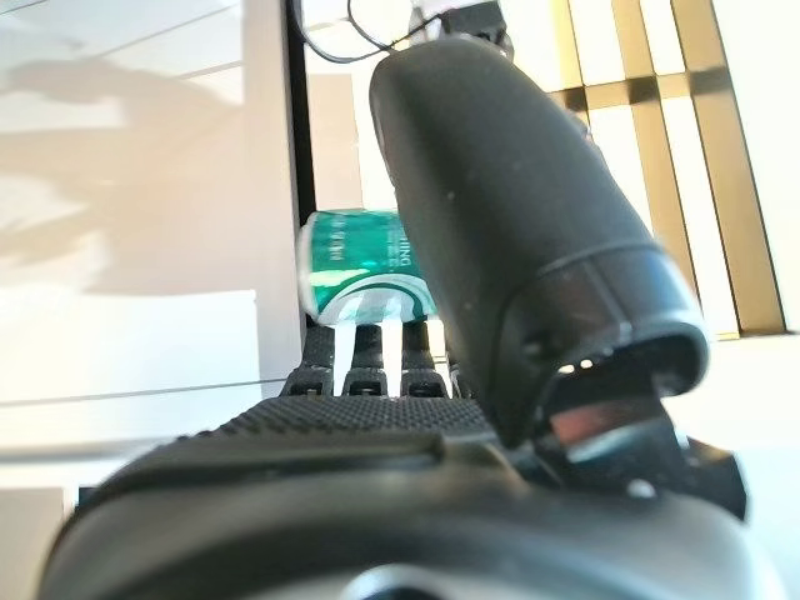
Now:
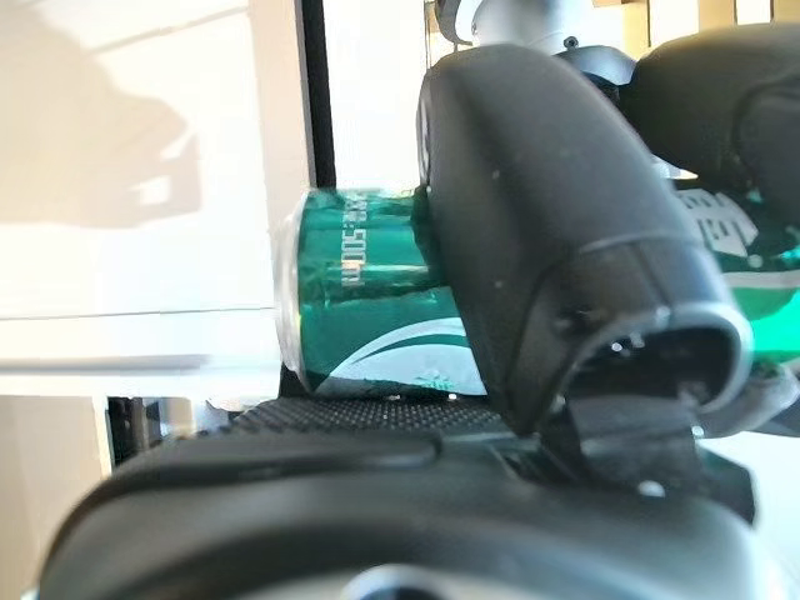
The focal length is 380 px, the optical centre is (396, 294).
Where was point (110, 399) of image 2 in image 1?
[83, 490]
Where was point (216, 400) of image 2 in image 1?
hidden
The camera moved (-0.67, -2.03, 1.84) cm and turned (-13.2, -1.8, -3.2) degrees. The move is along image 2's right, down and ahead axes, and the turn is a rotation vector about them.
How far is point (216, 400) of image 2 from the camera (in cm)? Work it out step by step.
Match in image 1: hidden, so can't triangulate
Depth ≈ 32.2 cm
